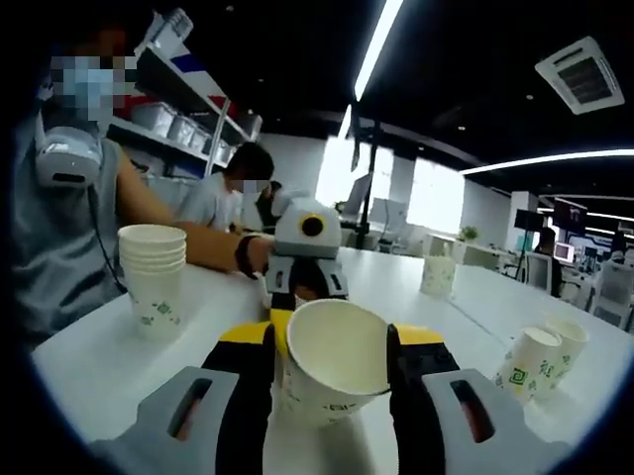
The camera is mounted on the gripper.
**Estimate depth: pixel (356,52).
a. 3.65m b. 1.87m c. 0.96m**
b.

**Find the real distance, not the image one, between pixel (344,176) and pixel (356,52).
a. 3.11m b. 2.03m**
a.

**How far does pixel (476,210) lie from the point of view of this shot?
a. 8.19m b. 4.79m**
b.

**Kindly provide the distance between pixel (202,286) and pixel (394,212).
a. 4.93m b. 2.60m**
a.

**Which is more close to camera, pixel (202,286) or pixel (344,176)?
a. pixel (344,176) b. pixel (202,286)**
b.

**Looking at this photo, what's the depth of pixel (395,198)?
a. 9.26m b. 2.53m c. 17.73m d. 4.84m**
d.

